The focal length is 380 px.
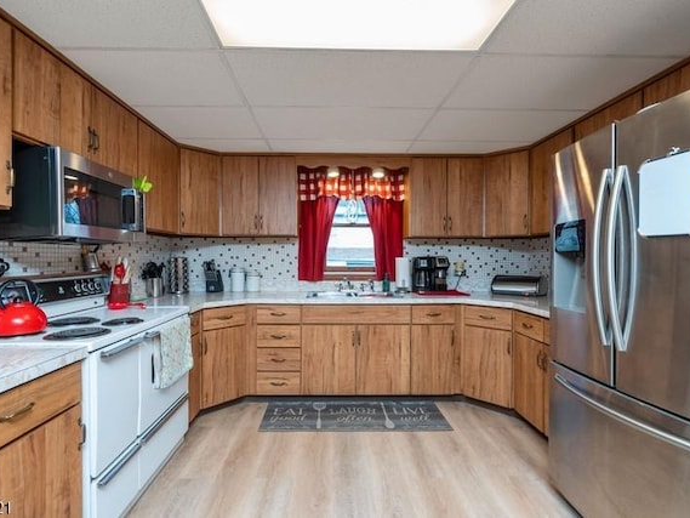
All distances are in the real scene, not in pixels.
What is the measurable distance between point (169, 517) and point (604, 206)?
224cm

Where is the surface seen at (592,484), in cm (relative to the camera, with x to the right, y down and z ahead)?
(101, 92, 159)

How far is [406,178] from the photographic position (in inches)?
139

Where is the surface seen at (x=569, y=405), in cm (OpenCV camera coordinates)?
(100, 66, 174)

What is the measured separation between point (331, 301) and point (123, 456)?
5.66ft

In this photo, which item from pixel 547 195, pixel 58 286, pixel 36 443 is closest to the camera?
pixel 36 443

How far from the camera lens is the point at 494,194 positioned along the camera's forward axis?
11.1 feet

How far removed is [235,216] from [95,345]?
6.63 ft

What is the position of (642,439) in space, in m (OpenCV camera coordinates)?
(1.01, 0.62, 1.33)

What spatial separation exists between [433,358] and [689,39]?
7.74 feet

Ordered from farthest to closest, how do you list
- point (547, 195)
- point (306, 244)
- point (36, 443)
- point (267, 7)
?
point (306, 244) > point (547, 195) > point (267, 7) > point (36, 443)

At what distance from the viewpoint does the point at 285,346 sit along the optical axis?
3.03 metres

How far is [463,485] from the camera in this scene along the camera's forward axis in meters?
1.97

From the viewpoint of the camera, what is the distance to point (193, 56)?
1.74 metres

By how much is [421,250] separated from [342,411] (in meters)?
1.67

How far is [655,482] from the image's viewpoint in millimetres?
1286

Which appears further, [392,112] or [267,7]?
[392,112]

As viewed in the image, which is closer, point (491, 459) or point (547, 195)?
point (491, 459)

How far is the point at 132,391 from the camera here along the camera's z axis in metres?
1.70

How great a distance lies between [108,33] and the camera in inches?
61.6

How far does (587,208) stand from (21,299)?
2.48 m

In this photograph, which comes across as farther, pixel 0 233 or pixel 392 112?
pixel 392 112

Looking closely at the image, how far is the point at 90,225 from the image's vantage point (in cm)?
183
